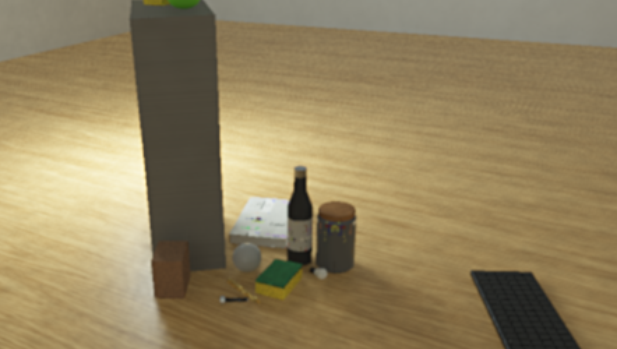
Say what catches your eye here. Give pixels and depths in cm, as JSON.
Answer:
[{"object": "box", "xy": [171, 270], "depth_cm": 130.1}, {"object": "keyboard", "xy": [532, 330], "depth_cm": 123.9}, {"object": "book", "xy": [261, 224], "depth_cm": 161.2}, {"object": "ball", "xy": [247, 257], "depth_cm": 140.0}]

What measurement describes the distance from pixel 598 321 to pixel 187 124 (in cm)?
89.8

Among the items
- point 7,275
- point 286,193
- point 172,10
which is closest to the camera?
point 172,10

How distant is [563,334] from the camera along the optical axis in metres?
1.23

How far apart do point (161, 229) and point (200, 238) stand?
0.09 meters

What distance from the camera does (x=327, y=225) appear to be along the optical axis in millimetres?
1399

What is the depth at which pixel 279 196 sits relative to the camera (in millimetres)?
1841

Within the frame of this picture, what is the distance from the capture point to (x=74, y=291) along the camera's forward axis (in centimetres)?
134.3

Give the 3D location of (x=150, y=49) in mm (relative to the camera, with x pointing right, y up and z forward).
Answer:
(-311, 245, 1234)

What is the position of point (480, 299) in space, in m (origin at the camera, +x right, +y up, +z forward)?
(0.353, -0.260, 1.364)

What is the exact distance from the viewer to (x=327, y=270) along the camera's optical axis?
4.719 ft

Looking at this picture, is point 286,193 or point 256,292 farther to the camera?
point 286,193

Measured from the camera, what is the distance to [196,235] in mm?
1403

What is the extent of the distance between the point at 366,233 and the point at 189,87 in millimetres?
615

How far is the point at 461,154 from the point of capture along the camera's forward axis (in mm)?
2182

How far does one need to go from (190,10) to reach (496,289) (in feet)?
2.81

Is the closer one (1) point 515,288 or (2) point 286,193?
(1) point 515,288

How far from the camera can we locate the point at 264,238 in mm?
1549
